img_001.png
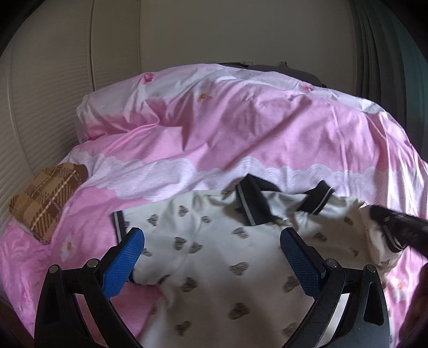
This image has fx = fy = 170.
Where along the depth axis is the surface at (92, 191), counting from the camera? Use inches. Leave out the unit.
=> 10.9
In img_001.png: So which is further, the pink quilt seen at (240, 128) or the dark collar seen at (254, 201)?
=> pink quilt
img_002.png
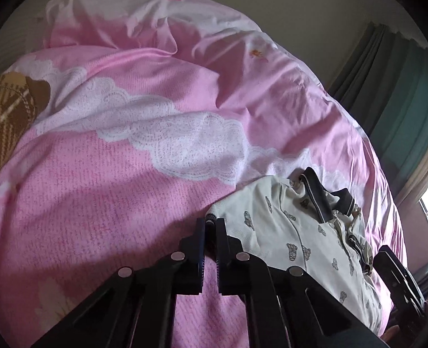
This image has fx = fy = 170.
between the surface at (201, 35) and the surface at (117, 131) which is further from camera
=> surface at (201, 35)
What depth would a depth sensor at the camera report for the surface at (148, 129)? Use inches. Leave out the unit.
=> 6.0
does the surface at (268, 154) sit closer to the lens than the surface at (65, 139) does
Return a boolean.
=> False
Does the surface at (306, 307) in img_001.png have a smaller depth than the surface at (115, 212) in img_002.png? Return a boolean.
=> False
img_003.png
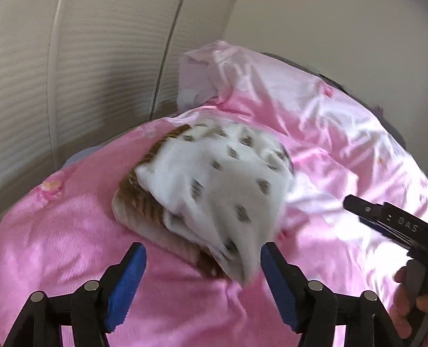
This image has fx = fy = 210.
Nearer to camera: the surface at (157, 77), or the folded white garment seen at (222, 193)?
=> folded white garment seen at (222, 193)
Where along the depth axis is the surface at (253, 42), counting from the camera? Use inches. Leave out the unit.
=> 72.1
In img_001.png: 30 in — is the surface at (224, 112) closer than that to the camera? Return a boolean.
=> True
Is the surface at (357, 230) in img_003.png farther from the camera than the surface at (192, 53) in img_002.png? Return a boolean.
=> True
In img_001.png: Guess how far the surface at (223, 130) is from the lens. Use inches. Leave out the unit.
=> 15.6
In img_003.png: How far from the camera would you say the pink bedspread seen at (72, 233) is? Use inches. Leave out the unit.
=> 7.4
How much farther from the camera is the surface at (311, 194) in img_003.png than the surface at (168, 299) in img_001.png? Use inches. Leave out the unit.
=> 9.3
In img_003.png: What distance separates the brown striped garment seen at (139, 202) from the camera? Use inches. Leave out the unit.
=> 7.4
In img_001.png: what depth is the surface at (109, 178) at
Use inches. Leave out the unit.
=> 12.4
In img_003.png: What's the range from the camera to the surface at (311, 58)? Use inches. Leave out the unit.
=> 66.8
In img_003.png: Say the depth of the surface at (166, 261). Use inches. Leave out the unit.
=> 8.7
